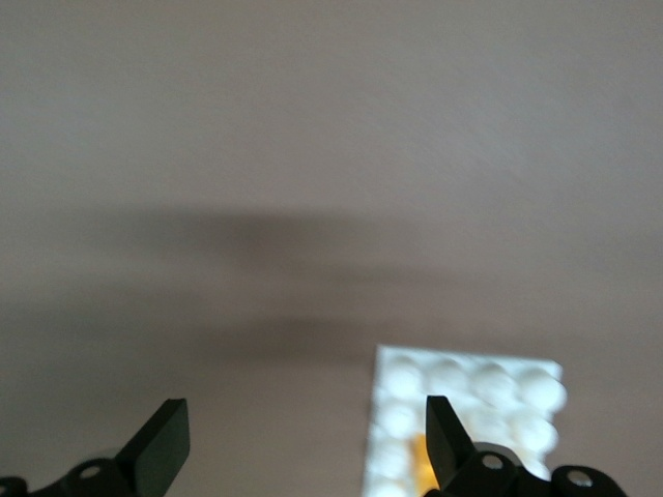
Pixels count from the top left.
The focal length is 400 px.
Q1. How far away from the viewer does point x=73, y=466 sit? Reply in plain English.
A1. Point x=73, y=466 sits about 13.0 inches away.

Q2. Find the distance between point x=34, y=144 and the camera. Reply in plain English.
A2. I'd say 11.0 inches.

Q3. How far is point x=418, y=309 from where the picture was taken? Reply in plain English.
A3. 11.3 inches or so.

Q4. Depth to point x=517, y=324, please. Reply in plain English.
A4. Estimated at 11.3 inches.

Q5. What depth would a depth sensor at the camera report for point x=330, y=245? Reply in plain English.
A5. It's 11.1 inches away.

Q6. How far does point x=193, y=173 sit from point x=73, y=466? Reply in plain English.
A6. It's about 10.5 inches.

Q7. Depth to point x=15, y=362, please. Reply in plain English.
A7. About 12.4 inches from the camera.

